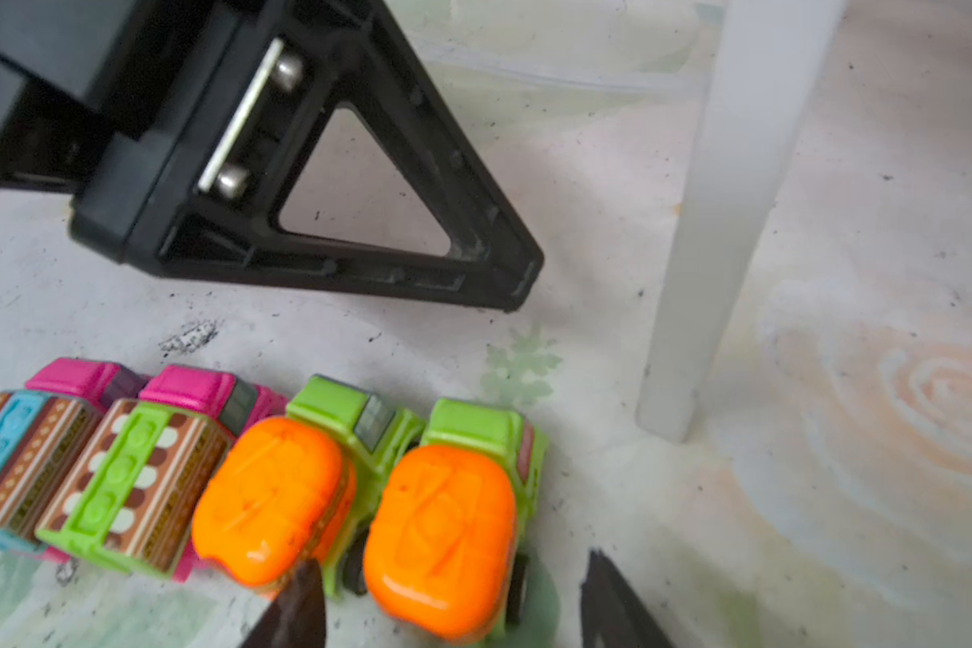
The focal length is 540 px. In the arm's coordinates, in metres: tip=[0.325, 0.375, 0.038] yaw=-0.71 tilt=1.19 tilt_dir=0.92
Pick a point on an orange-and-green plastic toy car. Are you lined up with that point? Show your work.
Orange-and-green plastic toy car: at (459, 499)
Going straight down, the gripper lands at: (446, 587)
Error right in the image ≈ 0.003 m
Error up in the image ≈ 0.012 m
Image right, in the arm's axes = (cos(yaw), sin(yaw)) = (cos(-0.71), sin(-0.71)) = (0.758, -0.652)
Image up, in the arm's axes = (-sin(yaw), cos(yaw)) = (0.652, 0.758)
Move = error right · image right + error up · image up = 0.003 · (0.758, -0.652) + 0.012 · (0.652, 0.758) = (0.010, 0.007) m
New position = tip + move = (0.325, 0.375) + (0.010, 0.007) = (0.335, 0.382) m
Distance to move = √(0.010² + 0.007²) = 0.012 m
Lined up (within 0.02 m)? 0.012 < 0.02, so yes
